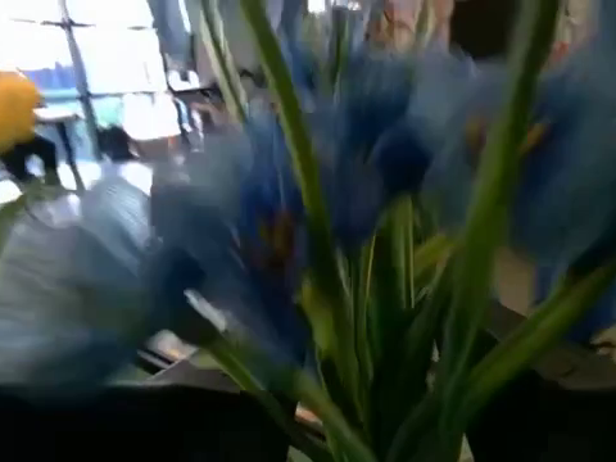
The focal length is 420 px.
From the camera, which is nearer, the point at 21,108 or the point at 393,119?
the point at 393,119

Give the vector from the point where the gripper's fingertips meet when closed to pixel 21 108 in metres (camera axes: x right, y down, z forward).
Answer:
(-0.207, -0.098, 0.178)

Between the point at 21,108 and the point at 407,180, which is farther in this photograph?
the point at 21,108

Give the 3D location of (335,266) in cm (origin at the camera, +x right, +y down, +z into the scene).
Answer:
(0.5, 0.6, 7.7)

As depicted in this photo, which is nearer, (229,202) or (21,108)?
(229,202)

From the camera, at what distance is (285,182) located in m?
0.075

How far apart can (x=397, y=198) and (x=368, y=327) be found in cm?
2.5

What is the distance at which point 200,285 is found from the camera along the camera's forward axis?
0.072 meters

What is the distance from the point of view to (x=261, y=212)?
7.4cm

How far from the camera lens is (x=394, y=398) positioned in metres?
0.079

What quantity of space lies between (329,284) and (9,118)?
0.967ft

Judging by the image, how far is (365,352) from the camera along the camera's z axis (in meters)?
0.079

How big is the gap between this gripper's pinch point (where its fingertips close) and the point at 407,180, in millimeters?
41

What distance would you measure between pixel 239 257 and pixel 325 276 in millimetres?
16

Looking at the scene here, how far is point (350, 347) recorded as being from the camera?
7.8cm

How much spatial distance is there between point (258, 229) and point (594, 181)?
5.9 centimetres

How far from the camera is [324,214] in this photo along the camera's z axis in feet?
0.249

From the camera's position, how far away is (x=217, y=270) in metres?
0.073

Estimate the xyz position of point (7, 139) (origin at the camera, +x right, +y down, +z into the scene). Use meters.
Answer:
(-0.196, -0.060, 0.286)

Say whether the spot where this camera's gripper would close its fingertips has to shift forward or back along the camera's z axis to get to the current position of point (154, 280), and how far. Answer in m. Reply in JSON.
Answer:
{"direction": "back", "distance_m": 0.039}

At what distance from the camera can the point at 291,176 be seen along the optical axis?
76mm

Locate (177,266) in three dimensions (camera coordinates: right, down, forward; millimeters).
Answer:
(-21, 6, 70)
